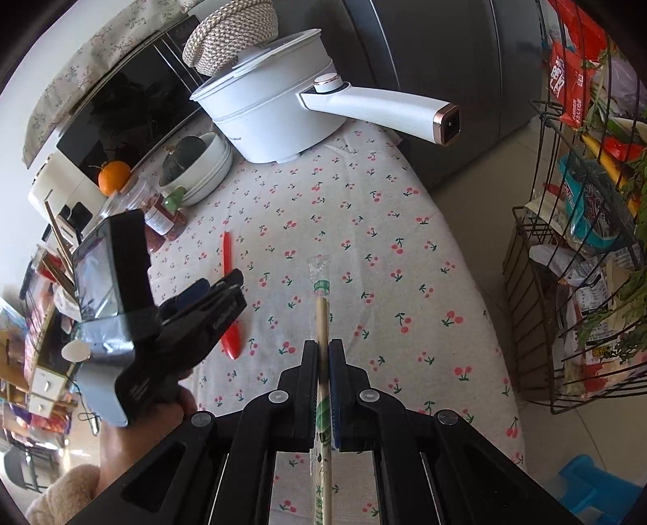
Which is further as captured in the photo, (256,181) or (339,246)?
(256,181)

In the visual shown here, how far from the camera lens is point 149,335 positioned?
109 mm

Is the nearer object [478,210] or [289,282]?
[289,282]

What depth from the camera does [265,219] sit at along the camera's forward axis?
334mm

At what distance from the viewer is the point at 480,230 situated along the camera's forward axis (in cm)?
51.8

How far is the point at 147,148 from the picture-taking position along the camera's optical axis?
46.2 centimetres

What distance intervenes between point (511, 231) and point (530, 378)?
37.2 centimetres

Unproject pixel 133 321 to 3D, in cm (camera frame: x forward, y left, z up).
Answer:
(10.2, 10.0, -2.9)

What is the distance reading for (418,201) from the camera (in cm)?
25.7

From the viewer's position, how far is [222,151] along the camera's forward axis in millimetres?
411

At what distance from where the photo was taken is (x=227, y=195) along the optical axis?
16.10 inches

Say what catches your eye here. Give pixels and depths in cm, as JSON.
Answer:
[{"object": "red spoon", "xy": [230, 343], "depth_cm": 24.6}]

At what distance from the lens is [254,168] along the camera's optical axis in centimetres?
42.2

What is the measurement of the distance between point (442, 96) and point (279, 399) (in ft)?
1.89

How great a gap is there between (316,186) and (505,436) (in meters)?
0.34

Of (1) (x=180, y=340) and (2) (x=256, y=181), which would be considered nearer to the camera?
(1) (x=180, y=340)

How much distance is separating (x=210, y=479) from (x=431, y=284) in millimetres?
206

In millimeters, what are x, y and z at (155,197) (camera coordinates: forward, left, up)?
(355, 288, 118)
